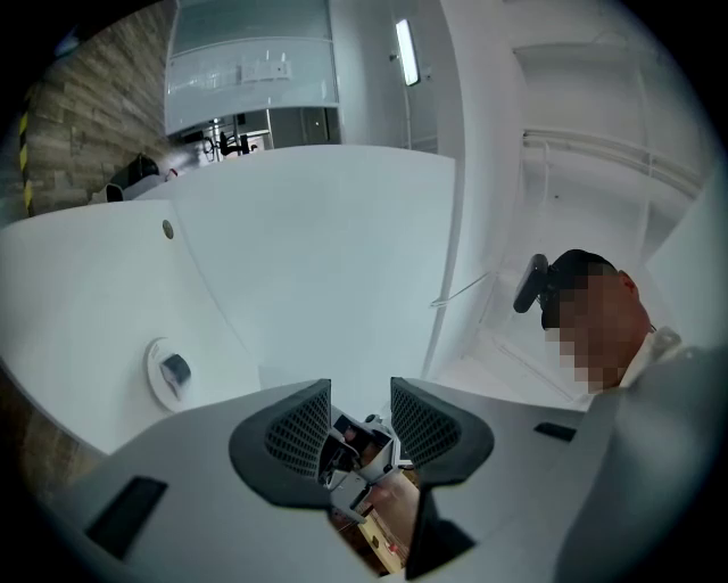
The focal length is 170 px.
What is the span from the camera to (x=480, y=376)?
84.47 inches

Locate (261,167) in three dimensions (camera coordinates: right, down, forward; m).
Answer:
(-0.354, -0.432, 0.464)

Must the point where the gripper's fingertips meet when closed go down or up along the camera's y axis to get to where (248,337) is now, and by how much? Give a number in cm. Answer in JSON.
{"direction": "down", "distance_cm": 15.5}

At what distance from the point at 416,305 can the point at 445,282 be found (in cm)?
32.6

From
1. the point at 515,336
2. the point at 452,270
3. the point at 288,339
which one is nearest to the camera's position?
the point at 288,339

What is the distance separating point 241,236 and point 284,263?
197 mm

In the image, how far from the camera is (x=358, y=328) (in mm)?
1049

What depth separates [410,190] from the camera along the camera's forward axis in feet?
2.637

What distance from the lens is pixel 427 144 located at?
1796mm

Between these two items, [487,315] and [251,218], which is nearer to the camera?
[251,218]

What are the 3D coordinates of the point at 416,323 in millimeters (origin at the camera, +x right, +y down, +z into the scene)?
(443, 258, 1383)

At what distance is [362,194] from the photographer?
0.694m

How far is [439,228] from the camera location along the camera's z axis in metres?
1.037

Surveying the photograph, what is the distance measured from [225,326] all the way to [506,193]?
236.2cm

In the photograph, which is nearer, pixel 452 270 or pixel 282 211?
pixel 282 211

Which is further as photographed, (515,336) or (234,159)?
(515,336)

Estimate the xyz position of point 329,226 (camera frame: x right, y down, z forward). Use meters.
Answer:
(-0.144, -0.282, 0.688)

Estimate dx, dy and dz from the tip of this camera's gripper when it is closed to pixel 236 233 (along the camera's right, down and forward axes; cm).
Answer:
(-46.6, -26.6, 40.7)

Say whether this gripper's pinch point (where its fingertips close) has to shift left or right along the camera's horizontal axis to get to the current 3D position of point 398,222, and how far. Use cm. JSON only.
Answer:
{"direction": "right", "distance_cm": 17.6}

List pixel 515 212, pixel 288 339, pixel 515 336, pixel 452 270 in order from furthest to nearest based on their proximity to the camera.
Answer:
pixel 515 336, pixel 515 212, pixel 452 270, pixel 288 339

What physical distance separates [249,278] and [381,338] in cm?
93.1

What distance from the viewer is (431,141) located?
1.739 meters

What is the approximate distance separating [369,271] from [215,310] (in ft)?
2.380

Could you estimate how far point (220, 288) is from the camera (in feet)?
1.831

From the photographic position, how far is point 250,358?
74.5 centimetres

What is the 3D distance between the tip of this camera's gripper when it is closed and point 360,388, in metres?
1.510

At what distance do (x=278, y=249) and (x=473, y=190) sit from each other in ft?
4.247
